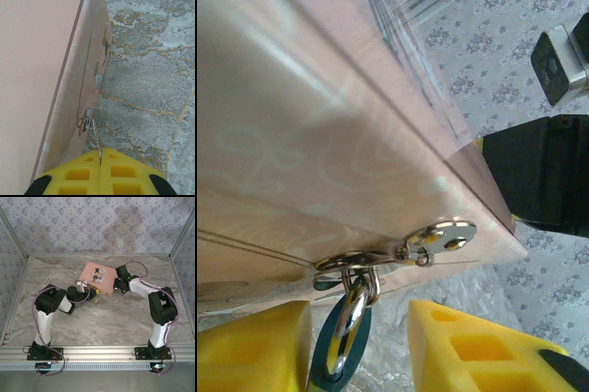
- in-plane offset from the gripper's centerline to the silvery hasp plate located at (441,237) (centimetres): right by 2, up by 2
